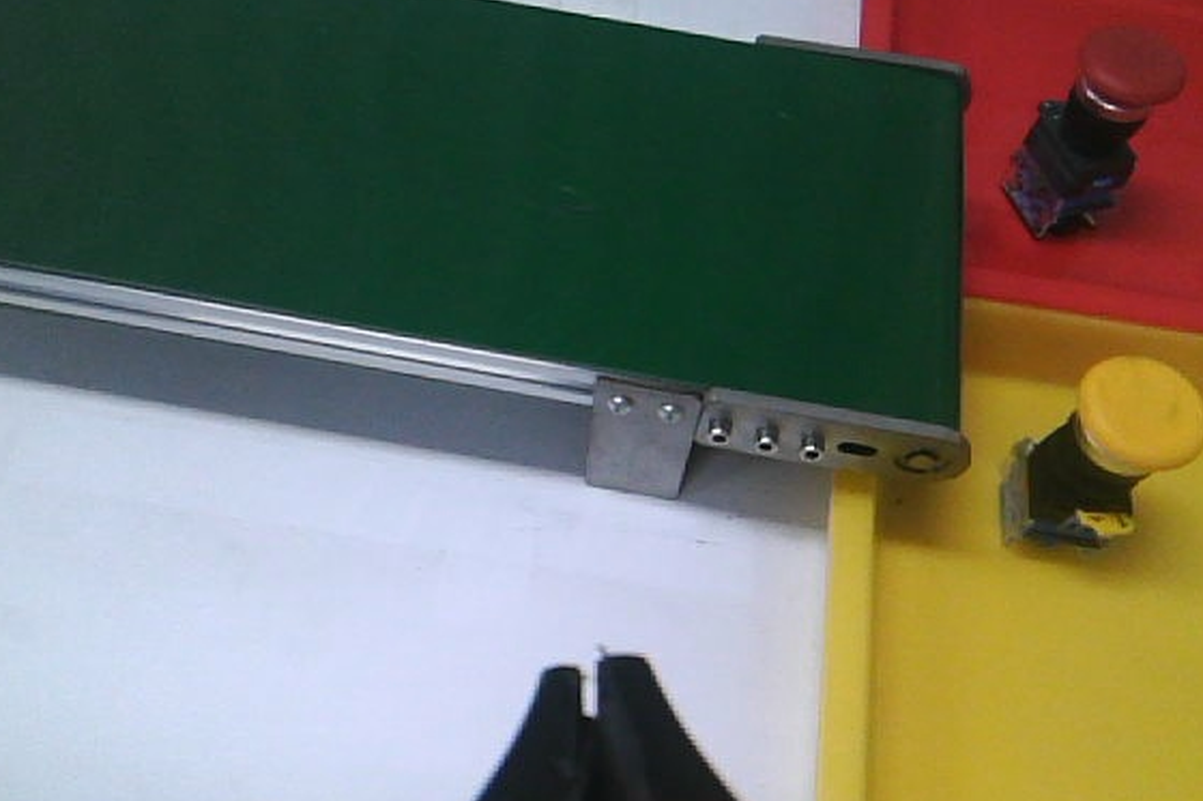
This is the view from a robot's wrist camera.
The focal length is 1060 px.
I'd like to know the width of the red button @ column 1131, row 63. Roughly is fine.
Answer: Around 4 cm, I'd say.
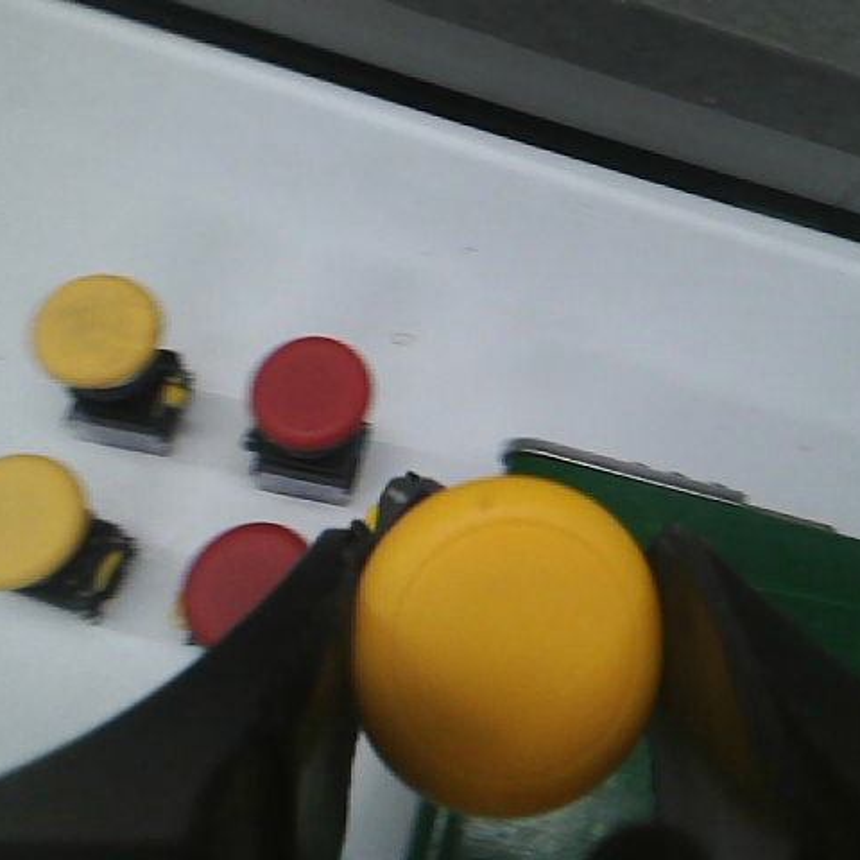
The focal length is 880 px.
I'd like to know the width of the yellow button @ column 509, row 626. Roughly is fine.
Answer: Around 4 cm, I'd say.
